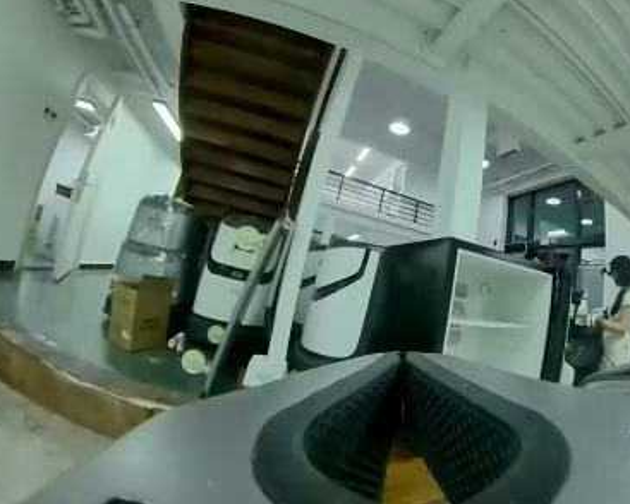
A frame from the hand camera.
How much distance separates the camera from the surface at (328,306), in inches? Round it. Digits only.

75

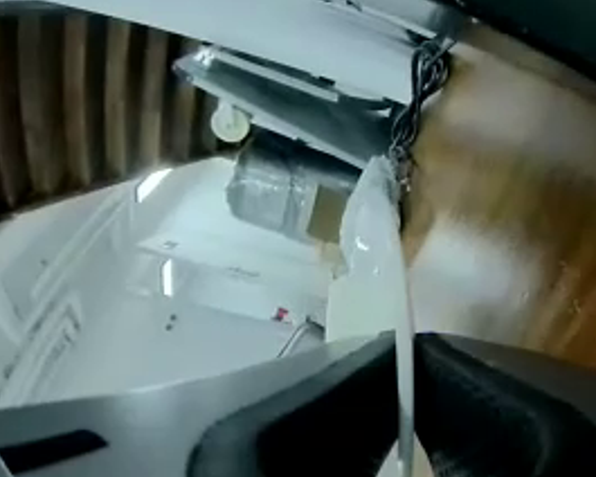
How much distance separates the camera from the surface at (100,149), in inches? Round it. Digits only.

101

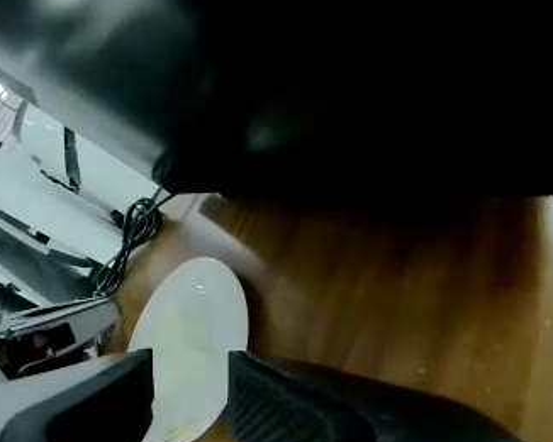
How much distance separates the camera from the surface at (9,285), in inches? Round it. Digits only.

41

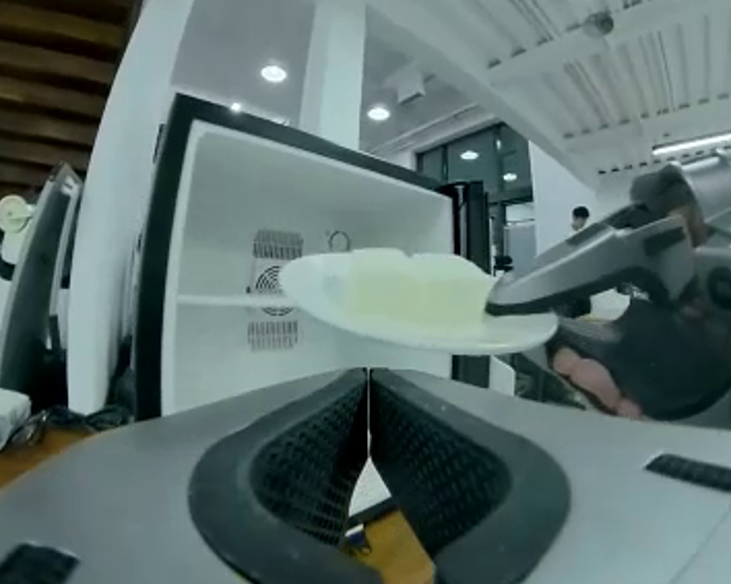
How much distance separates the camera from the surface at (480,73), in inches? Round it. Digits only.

87

